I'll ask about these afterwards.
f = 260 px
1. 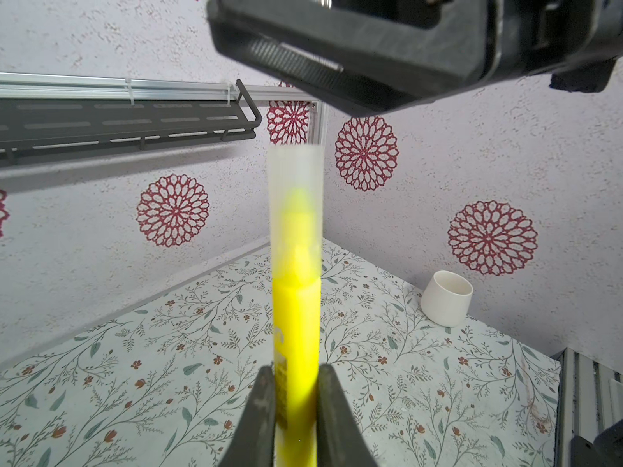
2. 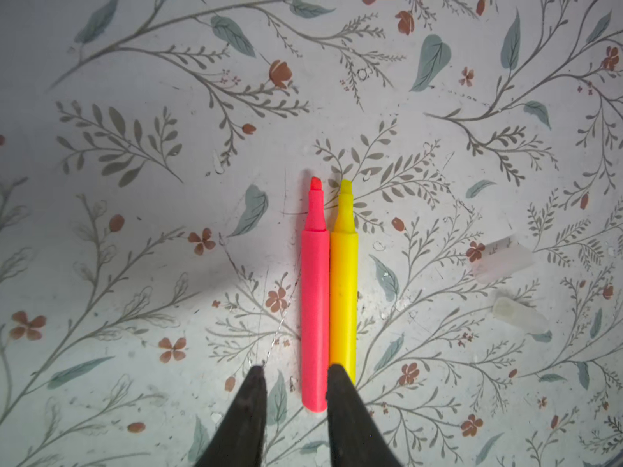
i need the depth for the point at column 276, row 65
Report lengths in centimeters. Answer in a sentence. Relative to the camera, the point at column 276, row 65 sits at a depth of 13.0 cm.
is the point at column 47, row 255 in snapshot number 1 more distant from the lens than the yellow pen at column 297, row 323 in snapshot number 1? yes
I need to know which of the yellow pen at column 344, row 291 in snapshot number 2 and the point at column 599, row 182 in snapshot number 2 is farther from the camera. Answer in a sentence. Of the yellow pen at column 344, row 291 in snapshot number 2 and the point at column 599, row 182 in snapshot number 2, the one with the larger depth is the point at column 599, row 182 in snapshot number 2.
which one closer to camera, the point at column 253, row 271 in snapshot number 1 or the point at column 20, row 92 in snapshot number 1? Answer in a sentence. Weighing the point at column 253, row 271 in snapshot number 1 against the point at column 20, row 92 in snapshot number 1 for camera distance, the nearer is the point at column 20, row 92 in snapshot number 1.
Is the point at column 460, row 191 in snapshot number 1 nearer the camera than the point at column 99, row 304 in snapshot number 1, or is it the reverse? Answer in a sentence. Between the point at column 460, row 191 in snapshot number 1 and the point at column 99, row 304 in snapshot number 1, the lens is nearest to the point at column 99, row 304 in snapshot number 1.
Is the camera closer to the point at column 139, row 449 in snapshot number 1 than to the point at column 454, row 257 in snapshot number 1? yes
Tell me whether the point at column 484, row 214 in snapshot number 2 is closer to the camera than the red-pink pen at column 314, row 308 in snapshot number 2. no
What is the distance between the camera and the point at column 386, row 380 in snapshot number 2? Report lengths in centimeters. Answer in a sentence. Seen from the camera, the point at column 386, row 380 in snapshot number 2 lies at a depth of 17.3 cm.
